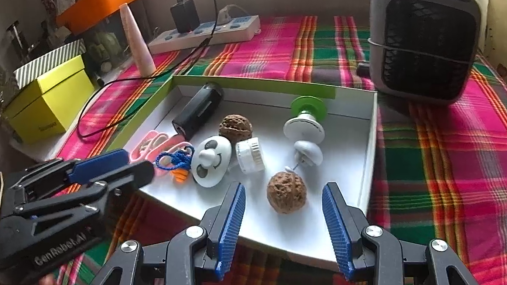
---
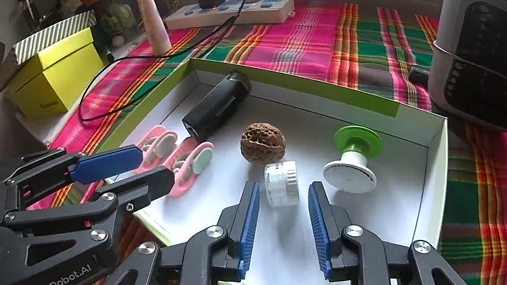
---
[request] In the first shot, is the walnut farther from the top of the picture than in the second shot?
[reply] Yes.
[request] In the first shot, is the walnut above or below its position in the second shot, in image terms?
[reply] Below.
